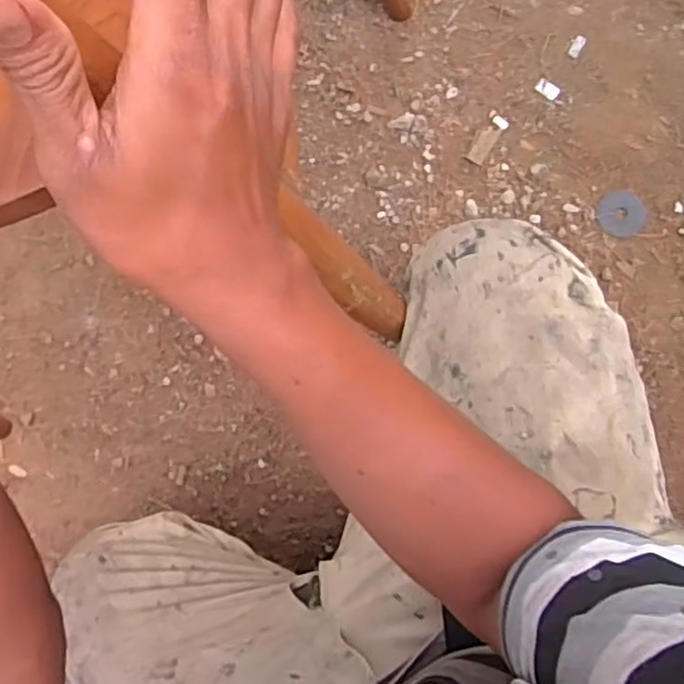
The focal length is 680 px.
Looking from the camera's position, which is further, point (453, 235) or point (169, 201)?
point (453, 235)

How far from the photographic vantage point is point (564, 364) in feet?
1.629

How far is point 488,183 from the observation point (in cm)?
85.1

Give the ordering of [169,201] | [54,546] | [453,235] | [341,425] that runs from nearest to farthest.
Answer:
[169,201] < [341,425] < [453,235] < [54,546]

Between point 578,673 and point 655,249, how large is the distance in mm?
678

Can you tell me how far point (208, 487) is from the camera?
0.894 m

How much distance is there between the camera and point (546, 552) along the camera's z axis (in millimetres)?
328

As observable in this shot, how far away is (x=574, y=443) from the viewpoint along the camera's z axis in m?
0.482

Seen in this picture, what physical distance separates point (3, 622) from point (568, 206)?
746mm

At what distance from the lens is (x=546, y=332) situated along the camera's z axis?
502 mm

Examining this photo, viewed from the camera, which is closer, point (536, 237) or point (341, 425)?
point (341, 425)

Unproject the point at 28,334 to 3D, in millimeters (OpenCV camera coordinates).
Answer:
(-410, -16, 940)

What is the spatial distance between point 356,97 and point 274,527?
0.561 meters

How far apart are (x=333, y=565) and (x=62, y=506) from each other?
1.675 ft

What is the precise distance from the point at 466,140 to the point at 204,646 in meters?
0.636

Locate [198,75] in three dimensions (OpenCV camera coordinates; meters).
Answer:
(-0.048, -0.091, 0.227)

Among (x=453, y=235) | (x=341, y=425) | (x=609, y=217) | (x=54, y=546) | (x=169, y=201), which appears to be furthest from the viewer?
(x=54, y=546)

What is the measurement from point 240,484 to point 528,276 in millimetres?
506

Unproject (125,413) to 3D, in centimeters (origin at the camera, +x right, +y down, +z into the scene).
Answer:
(-27.4, 8.6, 91.6)

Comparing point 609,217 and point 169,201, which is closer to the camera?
point 169,201

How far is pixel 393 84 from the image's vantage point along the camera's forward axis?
0.873 metres

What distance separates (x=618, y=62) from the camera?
2.714ft

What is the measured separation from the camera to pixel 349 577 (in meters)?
0.548
